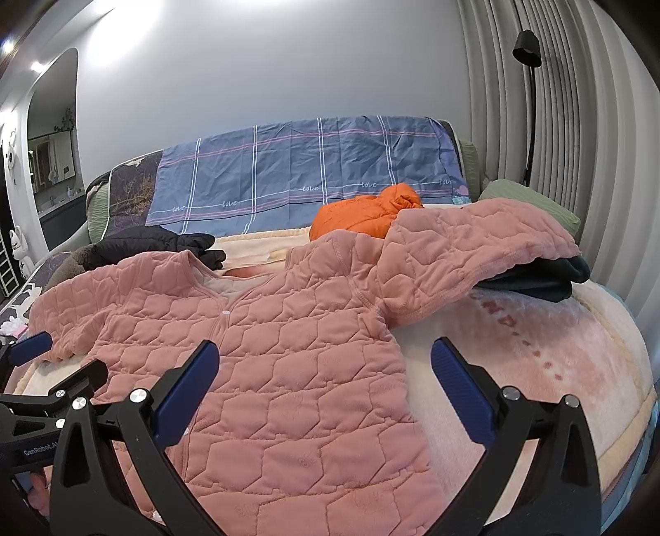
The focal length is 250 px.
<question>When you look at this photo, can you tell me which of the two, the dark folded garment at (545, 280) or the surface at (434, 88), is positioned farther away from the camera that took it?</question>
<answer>surface at (434, 88)</answer>
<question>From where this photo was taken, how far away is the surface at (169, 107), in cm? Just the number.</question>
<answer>102.2</answer>
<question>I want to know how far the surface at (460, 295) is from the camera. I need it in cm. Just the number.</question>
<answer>23.5</answer>
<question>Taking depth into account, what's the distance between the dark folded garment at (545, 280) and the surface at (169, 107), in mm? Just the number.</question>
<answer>1732</answer>
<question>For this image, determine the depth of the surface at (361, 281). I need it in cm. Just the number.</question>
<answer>32.3</answer>
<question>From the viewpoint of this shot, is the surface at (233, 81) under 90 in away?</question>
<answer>Yes</answer>
